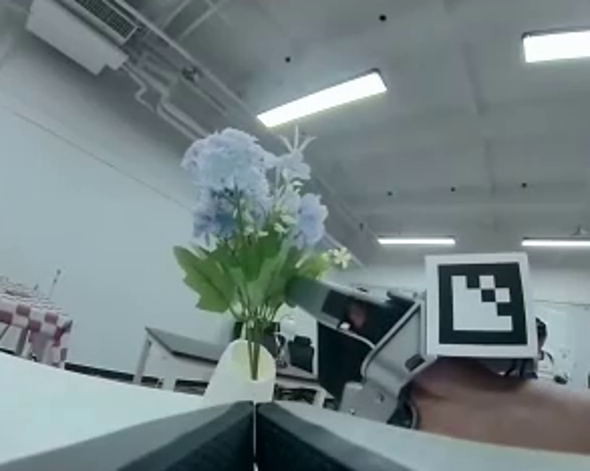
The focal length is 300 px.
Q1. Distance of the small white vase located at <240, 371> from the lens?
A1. 0.26 meters.

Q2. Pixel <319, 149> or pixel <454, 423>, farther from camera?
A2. Pixel <319, 149>.

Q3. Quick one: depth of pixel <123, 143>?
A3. 2.77 meters.

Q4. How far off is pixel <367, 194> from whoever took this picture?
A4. 5.13 meters.

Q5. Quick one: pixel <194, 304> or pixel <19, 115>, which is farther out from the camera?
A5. Pixel <194, 304>.

